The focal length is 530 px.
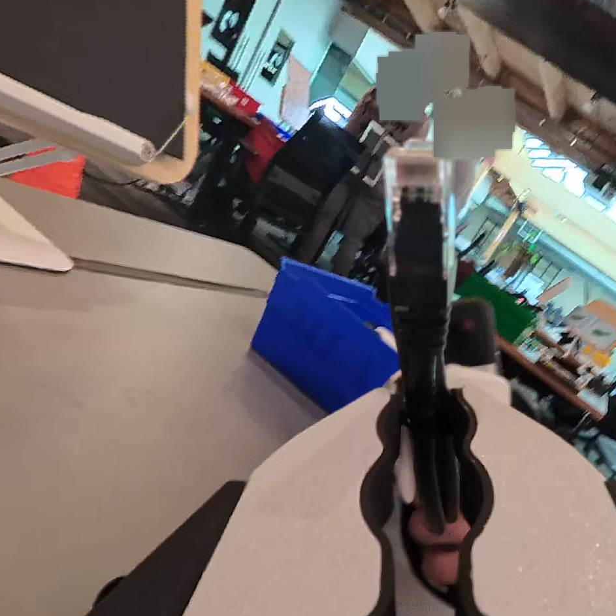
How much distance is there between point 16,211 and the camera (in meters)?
0.614

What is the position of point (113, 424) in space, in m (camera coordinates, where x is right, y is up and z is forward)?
(-0.119, -0.084, 0.367)

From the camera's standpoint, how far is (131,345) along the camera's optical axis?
1.582ft

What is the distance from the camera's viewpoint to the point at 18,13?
43.8 cm

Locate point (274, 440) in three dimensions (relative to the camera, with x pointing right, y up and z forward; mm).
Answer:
(-25, -119, 445)

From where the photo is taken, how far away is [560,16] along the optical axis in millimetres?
4236

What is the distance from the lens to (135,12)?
1.703 ft

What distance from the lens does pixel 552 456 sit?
88mm

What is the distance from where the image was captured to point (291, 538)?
79 millimetres

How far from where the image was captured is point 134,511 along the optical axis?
0.300 metres

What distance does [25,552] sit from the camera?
0.250 metres
